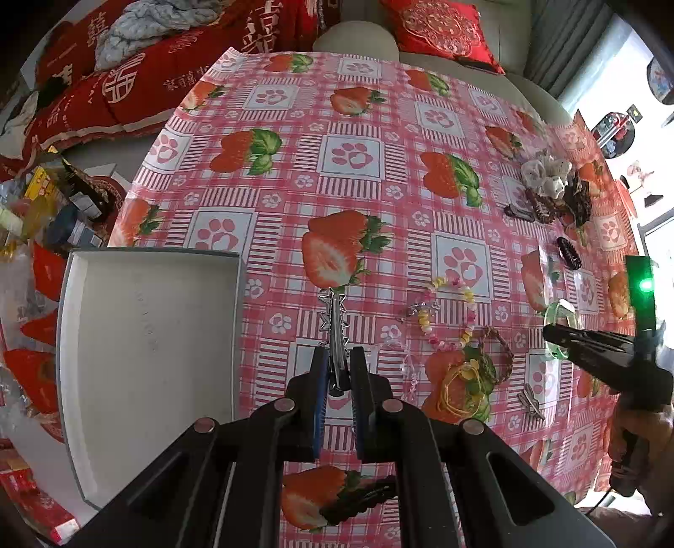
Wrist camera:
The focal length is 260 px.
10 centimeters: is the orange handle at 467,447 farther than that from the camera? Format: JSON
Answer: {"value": null}
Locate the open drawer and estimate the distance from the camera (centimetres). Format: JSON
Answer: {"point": null, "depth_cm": null}
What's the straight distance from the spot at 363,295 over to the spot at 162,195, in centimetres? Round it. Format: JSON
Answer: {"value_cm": 27}
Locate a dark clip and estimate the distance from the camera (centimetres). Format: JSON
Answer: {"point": [362, 498], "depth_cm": 18}
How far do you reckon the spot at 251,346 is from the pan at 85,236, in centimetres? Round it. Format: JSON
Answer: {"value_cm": null}
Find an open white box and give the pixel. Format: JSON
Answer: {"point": [148, 337]}
